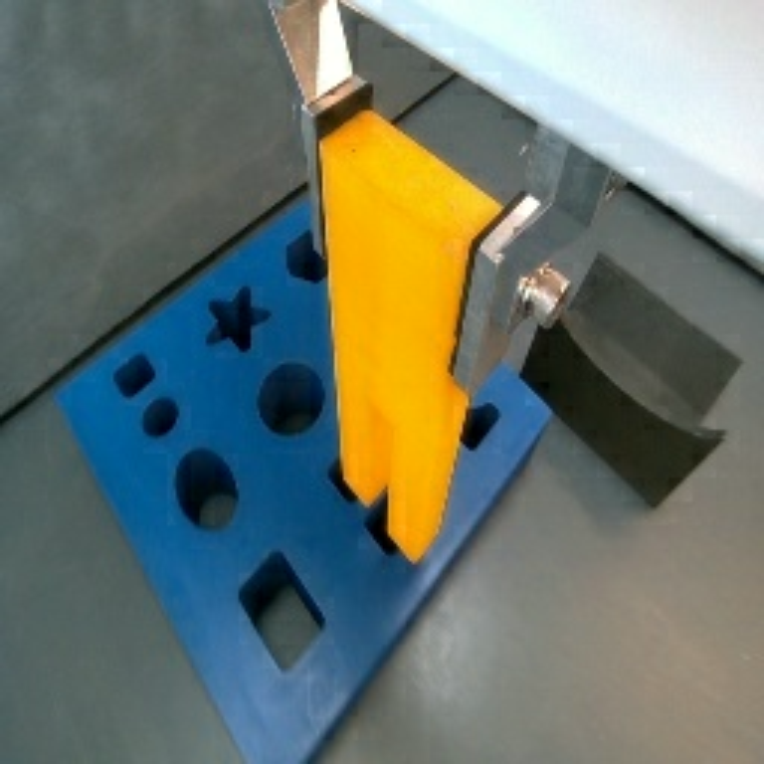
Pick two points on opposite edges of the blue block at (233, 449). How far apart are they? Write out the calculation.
Real span: about 23.5 cm
Opposite edges: (110, 349), (421, 601)
Apparent span = sqrt((421 - 110)^2 + (601 - 349)^2) = 400 px
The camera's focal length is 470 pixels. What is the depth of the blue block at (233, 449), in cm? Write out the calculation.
Depth = focal length * real span / apparent span = 470 * 23.5 / 400 = 27.6 cm
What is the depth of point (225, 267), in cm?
34.6
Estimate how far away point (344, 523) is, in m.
0.27
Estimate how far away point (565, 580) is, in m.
0.30
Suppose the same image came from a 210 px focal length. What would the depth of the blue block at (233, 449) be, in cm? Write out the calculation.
Depth = focal length * real span / apparent span = 210 * 23.5 / 400 = 12.3 cm
